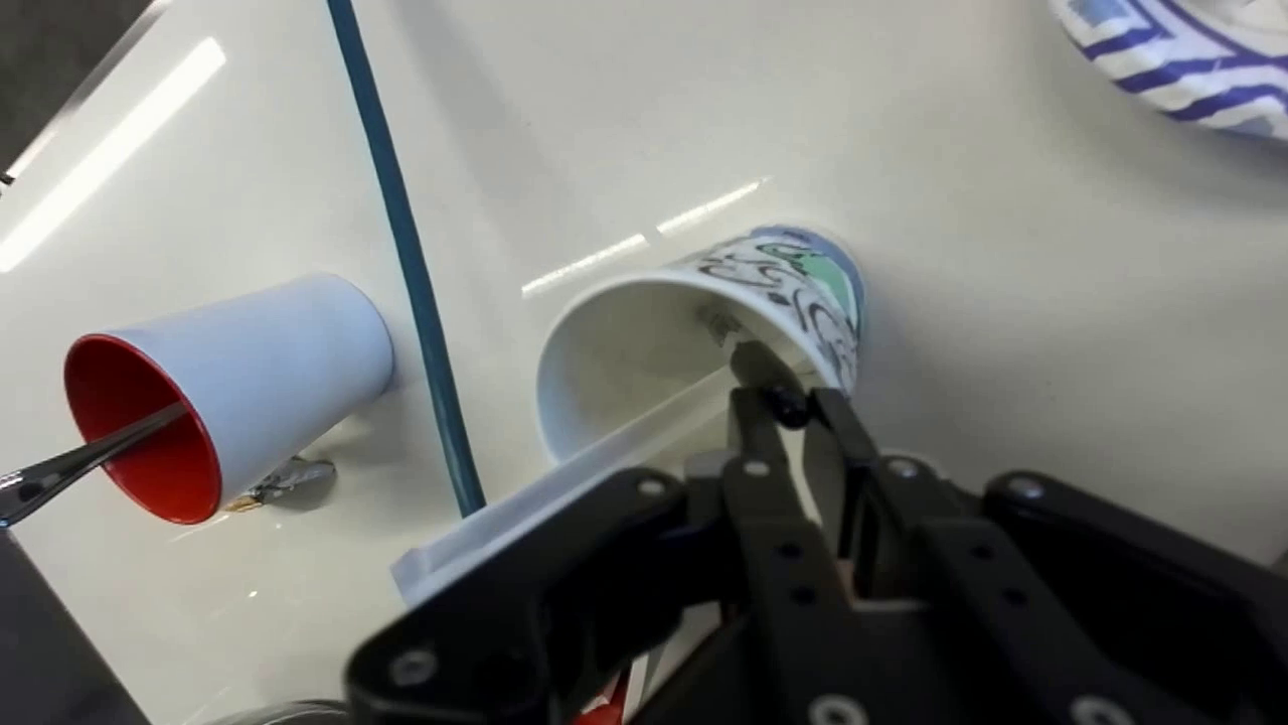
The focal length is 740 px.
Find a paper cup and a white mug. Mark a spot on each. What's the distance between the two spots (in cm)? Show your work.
Paper cup: at (810, 292), depth: about 19.4 cm
White mug: at (292, 341), depth: about 33.4 cm
Offset across the image: about 20.4 cm
Depth offset = 33.4 - 19.4 = 14.0 cm
Straight-line distance = sqrt(offset across the image^2 + depth offset^2) = sqrt(20.4^2 + 14.0^2) = 24.7 cm
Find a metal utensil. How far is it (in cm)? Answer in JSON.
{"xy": [86, 457], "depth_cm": 32.5}
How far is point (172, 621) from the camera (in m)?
0.634
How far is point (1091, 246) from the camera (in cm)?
23.8
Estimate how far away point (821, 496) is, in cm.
15.4
